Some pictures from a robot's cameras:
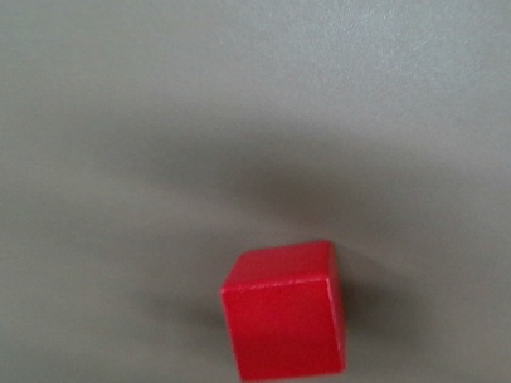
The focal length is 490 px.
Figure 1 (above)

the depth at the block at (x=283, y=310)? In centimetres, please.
The camera is 20.6 cm from the block at (x=283, y=310).

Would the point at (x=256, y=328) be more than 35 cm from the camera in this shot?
no

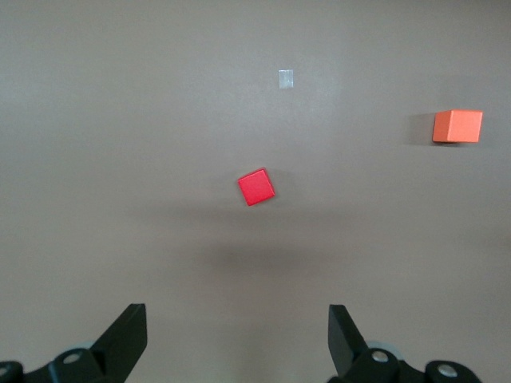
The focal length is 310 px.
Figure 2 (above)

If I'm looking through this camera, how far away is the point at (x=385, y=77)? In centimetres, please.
51.6 cm.

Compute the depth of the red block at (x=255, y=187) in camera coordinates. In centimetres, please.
51.8 cm, roughly.

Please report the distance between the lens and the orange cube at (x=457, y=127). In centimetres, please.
Approximately 48.3 cm.

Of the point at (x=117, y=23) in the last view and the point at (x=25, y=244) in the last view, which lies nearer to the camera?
It's the point at (x=117, y=23) in the last view.

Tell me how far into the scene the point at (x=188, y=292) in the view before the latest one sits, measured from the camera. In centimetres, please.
About 26.8 cm.

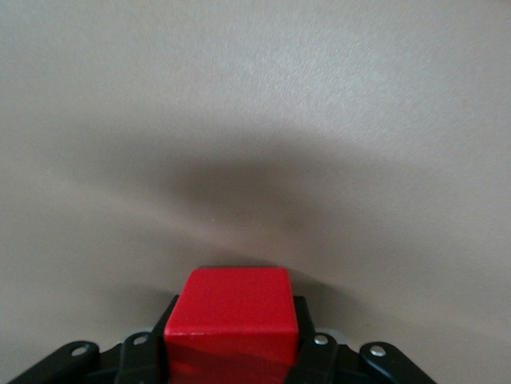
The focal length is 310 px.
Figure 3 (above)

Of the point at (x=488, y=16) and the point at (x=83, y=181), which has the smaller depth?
That's the point at (x=488, y=16).

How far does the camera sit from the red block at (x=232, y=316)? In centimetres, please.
11.9 cm, roughly.

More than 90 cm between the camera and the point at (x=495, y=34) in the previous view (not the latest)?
no

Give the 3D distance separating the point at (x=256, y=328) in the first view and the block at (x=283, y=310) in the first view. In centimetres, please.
1.5 cm or so.

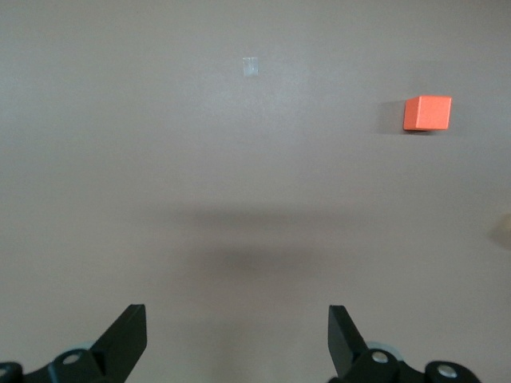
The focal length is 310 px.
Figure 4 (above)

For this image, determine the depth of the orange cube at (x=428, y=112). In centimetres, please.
About 46.5 cm from the camera.

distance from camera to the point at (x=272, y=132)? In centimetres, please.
Approximately 52.2 cm.

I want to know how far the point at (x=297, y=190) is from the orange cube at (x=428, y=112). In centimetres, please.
Roughly 23.5 cm.

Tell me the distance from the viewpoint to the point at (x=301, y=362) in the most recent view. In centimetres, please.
The point at (x=301, y=362) in the most recent view sits about 59.9 cm away.

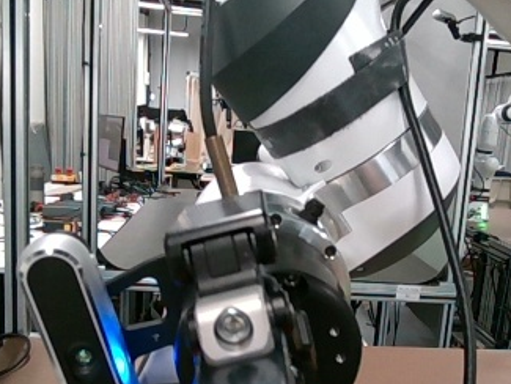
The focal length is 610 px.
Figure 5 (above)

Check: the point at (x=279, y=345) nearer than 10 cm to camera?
no

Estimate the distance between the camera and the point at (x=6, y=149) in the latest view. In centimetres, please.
Approximately 123.0 cm.

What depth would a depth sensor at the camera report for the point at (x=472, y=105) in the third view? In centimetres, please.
Around 12.8 cm.

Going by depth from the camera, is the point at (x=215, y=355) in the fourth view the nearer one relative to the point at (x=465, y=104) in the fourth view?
no

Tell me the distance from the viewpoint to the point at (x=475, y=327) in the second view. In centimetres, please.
59.0 cm from the camera.

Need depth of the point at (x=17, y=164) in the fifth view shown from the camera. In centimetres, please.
Its depth is about 123.3 cm.

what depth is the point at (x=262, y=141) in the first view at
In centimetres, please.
Its depth is about 24.3 cm.

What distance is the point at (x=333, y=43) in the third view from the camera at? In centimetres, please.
The camera is 12.6 cm from the point at (x=333, y=43) in the third view.

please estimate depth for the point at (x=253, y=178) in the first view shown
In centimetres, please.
Roughly 24.8 cm from the viewpoint.

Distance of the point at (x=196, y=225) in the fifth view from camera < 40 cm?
yes

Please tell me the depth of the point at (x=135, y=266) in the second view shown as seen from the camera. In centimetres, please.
Maybe 59.3 cm.

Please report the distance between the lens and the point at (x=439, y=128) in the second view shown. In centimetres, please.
Around 51.1 cm.

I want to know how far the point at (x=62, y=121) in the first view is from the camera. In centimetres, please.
The depth is 25.8 cm.

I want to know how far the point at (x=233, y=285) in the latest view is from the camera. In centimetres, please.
I'd estimate 15.9 cm.

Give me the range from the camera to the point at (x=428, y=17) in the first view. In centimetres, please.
That's 21.7 cm.

